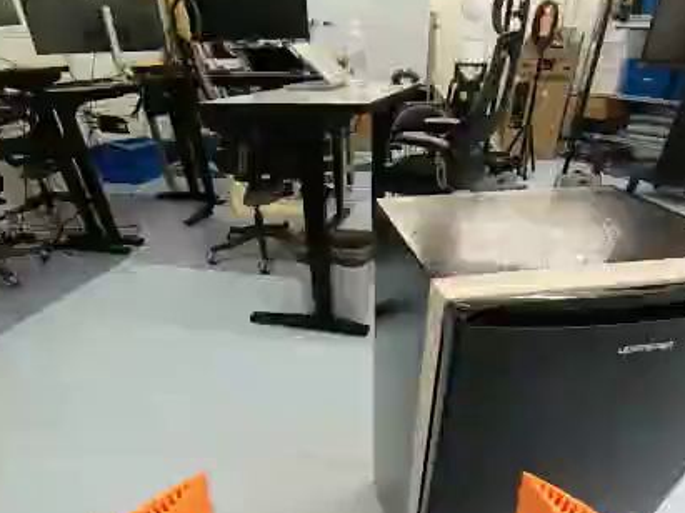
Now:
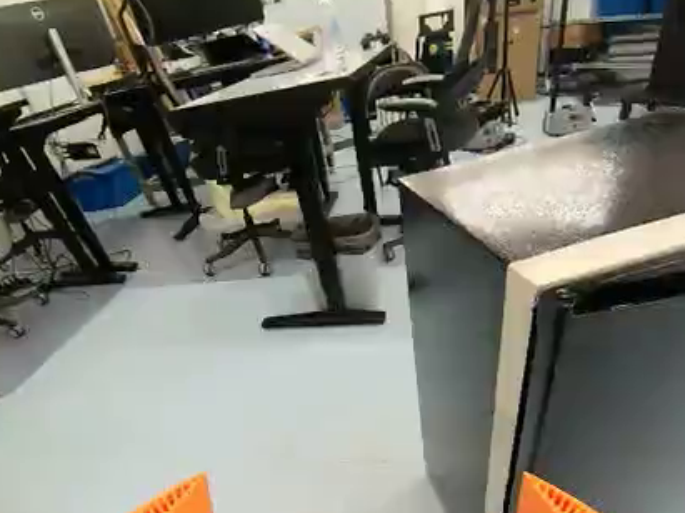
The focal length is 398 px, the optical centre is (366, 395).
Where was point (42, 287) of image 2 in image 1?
[46, 245]
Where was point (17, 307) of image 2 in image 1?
[17, 259]
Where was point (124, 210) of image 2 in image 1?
[142, 188]
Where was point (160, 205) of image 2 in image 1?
[179, 190]
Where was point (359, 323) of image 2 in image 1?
[342, 332]
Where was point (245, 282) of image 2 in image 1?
[243, 275]
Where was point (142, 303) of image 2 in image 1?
[141, 278]
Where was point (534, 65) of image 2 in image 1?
[556, 128]
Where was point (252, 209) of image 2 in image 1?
[263, 208]
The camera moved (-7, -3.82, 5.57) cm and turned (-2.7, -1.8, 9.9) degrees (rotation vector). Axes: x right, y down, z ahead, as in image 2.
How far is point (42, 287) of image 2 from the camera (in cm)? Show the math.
Match in image 1: (46, 245)
Lens distortion: small
Corrected for the turn = (46, 245) rotated by (2.7, 1.8, -9.9) degrees = (39, 284)
Shift in x = 39 − 42 = -3 px, too small to triangulate
Depth ≈ 267.9 cm
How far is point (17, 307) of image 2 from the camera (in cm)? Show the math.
Match in image 1: (17, 259)
Lens distortion: too large to triangulate
Depth ≈ 255.1 cm
